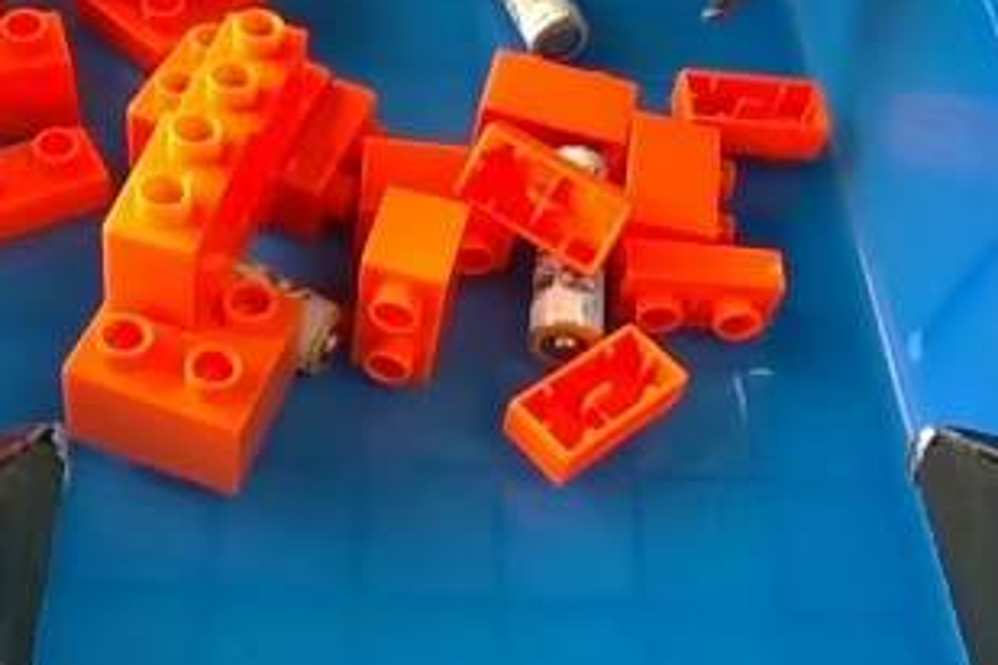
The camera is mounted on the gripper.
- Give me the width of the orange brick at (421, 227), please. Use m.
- 0.015 m or so.
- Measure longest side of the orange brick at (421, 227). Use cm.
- Roughly 3.4 cm at its longest.
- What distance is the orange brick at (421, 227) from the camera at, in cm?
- It's roughly 21.3 cm from the lens.
